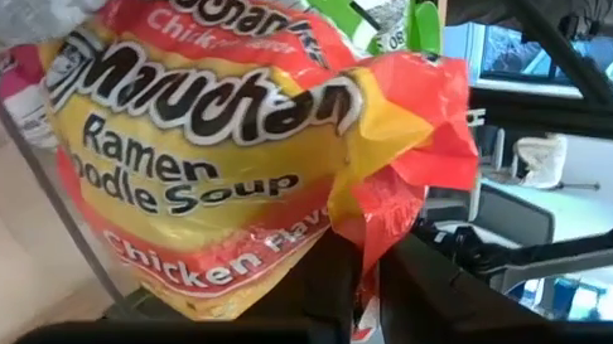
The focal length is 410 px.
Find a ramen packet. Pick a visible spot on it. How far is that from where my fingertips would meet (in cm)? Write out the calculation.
Where the fingertips would meet: at (367, 238), depth ≈ 11.0 cm
Ramen packet: at (239, 151), depth ≈ 9.0 cm
Forward = object depth - fingertip depth = 9.0 - 11.0 = -2.0 cm
Right of the fingertips ≈ -3.0 cm
Down from the fingertips ≈ -2.2 cm
Distance = √(forward² + right² + down²) = √((-2.0)² + (-3.0)² + (-2.2)²) = 4.2 cm
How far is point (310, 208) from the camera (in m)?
0.10
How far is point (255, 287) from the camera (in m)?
0.11
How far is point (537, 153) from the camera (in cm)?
341.6
